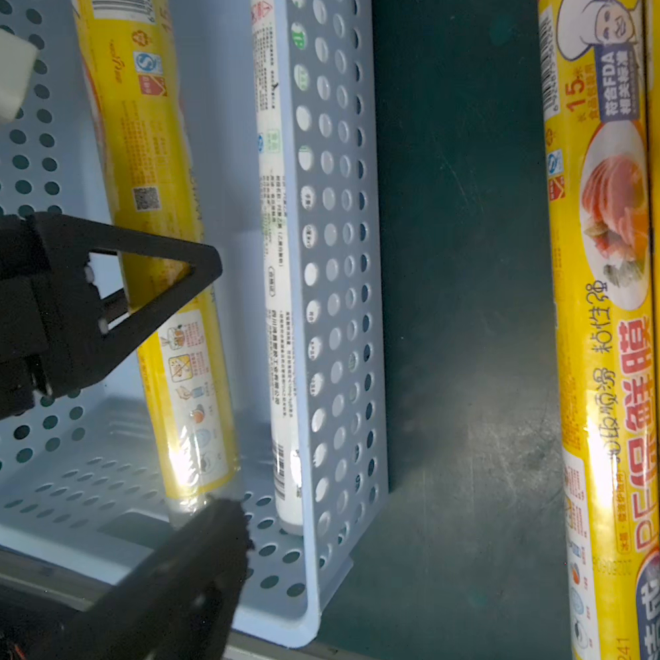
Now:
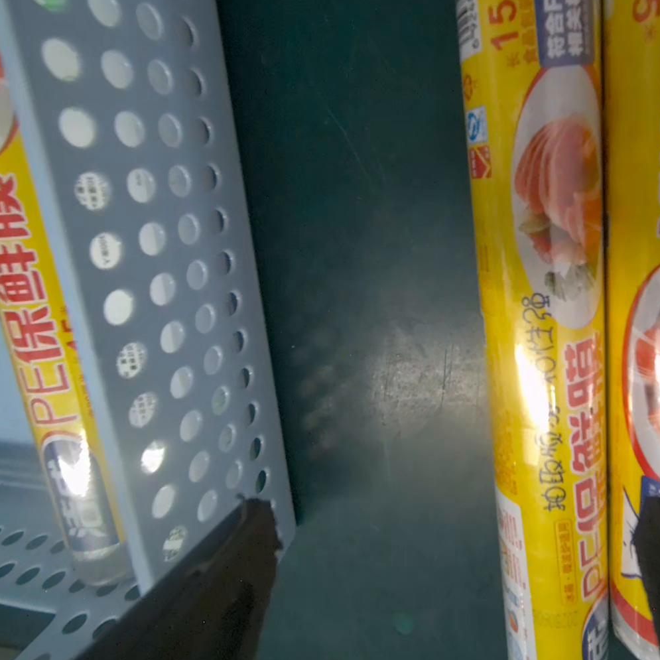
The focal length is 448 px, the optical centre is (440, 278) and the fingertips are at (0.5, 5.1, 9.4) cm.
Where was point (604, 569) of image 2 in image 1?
[656, 526]
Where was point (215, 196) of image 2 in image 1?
[362, 214]
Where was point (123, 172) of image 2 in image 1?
[322, 188]
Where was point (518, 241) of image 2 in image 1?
[583, 242]
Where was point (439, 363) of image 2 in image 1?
[518, 353]
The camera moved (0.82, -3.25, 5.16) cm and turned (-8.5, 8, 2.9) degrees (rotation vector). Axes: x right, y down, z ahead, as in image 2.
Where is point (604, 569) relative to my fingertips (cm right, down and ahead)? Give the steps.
In image 1: (656, 526)
Lens distortion: small
Without the rotation = (656, 526) rotated by (8.5, -8, -2.9) degrees = (582, 427)
Disparity in y = 427 − 569 = -142 px
Pixels from centre = 427 − 278 = 149 px
Depth = (focal length × move down − pixels from centre × move ahead) / disparity = (448 × (-3.25) − 149 × 5.16) / (-142) = (-1456 − 768.84) / (-142) = -2224.84 / (-142) = 15.7 cm
Right of the camera ≈ 5.7 cm
Down from the camera ≈ 9.5 cm
Offset = (right, down, depth) − fingertips = (5.7, 9.5, 15.7) − (0.5, 5.1, 9.4) = (5.2, 4.4, 6.3) cm
If I closed now, would that point be between the fingertips? no
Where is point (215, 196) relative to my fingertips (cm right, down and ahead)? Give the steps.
In image 1: (362, 214)
Lens distortion: small
Without the rotation = (362, 214) rotated by (8.5, -8, -2.9) degrees = (286, 146)
Disparity in x = 286 − 215 = 71 px
Pixels from centre = 286 − 440 = -154 px
Depth = (focal length × move right − pixels from centre × move ahead) / disparity = (448 × 0.82 − (-154) × 5.16) / 71 = (367.36 − (-794.64)) / 71 = 1162 / 71 = 16.4 cm
Right of the camera ≈ -8.3 cm
Down from the camera ≈ -2.8 cm
Offset = (right, down, depth) − fingertips = (-8.3, -2.8, 16.4) − (0.5, 5.1, 9.4) = (-8.8, -7.9, 7.0) cm
If I closed now, would that point be between the fingertips? no
